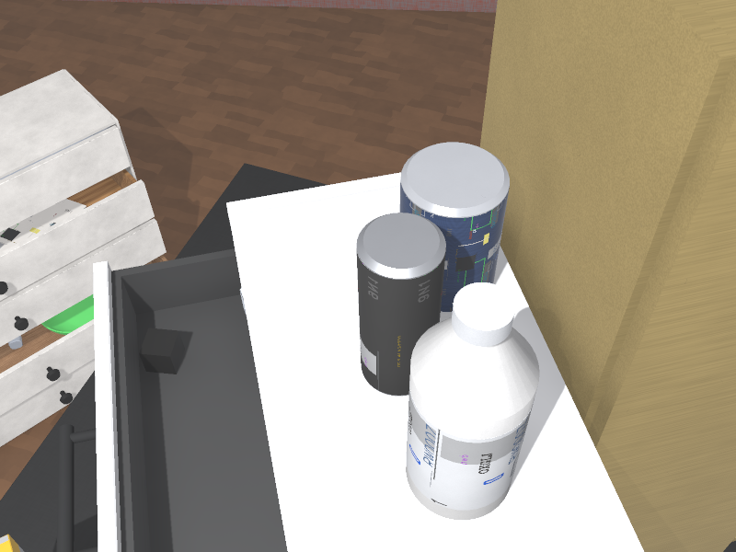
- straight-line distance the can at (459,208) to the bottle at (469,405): 0.160m.
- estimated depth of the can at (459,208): 0.518m.
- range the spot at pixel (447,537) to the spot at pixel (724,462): 0.327m.
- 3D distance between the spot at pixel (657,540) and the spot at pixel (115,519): 0.553m.
